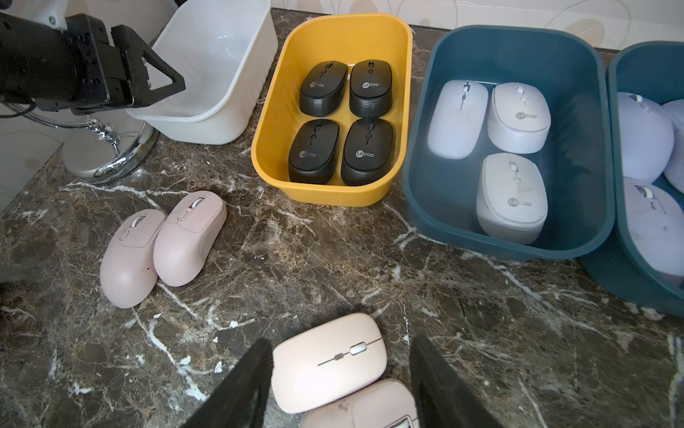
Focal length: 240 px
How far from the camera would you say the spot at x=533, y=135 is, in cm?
25.8 centimetres.
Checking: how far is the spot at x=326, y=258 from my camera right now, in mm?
271 millimetres.
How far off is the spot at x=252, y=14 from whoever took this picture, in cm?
40.7 centimetres.
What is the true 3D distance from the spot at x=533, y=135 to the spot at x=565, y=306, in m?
0.163 metres.
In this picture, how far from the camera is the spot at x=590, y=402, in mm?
197 millimetres.
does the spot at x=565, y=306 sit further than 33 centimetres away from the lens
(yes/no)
No.
